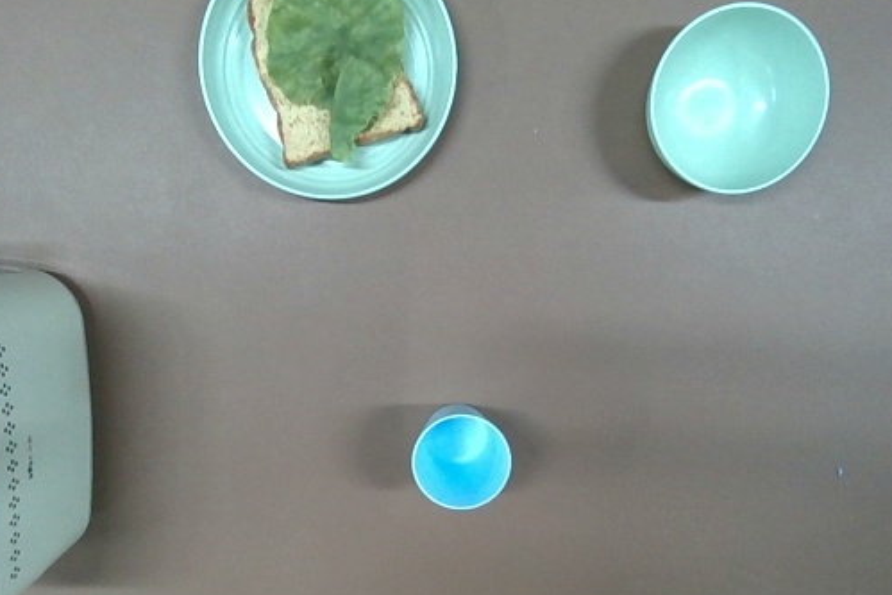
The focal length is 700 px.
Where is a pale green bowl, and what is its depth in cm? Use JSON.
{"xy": [739, 88], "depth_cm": 55.2}
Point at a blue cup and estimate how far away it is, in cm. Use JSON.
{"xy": [462, 454], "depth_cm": 61.3}
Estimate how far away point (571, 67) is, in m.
0.56
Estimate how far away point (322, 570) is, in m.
0.65
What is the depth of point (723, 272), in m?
0.59
